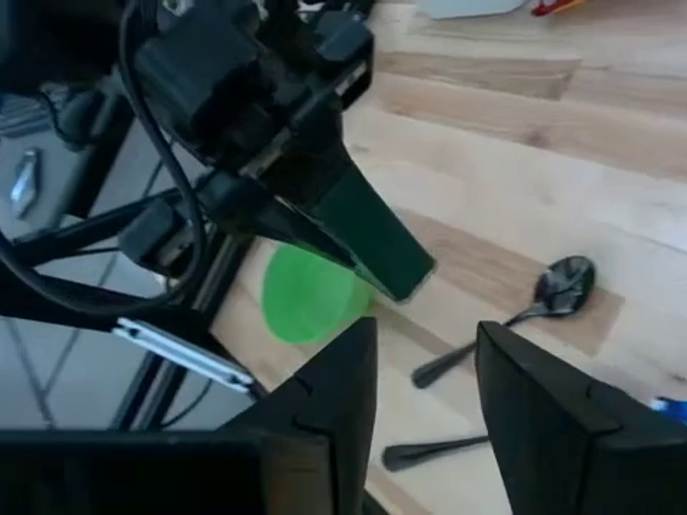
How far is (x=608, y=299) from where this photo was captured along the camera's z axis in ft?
1.008

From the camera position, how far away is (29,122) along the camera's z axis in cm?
112.8

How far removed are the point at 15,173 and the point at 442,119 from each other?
40.75 inches

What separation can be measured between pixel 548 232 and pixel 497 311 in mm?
73

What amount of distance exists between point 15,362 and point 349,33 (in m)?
3.164

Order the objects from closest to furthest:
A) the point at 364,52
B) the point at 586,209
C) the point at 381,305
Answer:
the point at 364,52
the point at 586,209
the point at 381,305

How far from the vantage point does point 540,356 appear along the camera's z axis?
3.14 inches

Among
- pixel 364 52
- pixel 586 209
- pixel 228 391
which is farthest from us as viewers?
pixel 228 391

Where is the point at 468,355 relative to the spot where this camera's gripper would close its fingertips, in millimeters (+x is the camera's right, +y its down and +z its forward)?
(80, 59, 255)

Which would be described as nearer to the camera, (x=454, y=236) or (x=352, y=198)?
(x=352, y=198)

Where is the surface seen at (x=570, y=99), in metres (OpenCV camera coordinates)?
(0.187, -0.131, 0.367)

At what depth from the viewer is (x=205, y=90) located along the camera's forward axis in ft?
0.695

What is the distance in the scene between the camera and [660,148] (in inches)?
12.28

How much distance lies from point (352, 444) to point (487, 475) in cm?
30.3

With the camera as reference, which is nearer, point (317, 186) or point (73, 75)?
point (317, 186)

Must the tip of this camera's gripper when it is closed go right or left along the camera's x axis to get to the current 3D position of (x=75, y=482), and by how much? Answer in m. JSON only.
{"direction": "left", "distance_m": 0.041}

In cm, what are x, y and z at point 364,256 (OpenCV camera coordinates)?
(1.1, 0.0, 23.3)

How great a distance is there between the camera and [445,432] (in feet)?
1.171

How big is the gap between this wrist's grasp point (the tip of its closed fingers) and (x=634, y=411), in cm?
5.2

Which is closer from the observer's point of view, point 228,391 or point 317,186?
point 317,186

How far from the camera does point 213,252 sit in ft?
1.979

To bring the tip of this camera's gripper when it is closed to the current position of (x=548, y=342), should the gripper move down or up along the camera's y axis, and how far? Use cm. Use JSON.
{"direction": "down", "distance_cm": 4.3}

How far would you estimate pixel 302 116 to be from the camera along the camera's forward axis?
0.839 ft

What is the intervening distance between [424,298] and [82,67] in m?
0.289

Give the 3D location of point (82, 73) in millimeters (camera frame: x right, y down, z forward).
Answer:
(-128, -91, 241)

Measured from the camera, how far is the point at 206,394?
1.878 feet

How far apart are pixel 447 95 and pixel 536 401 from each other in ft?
1.419
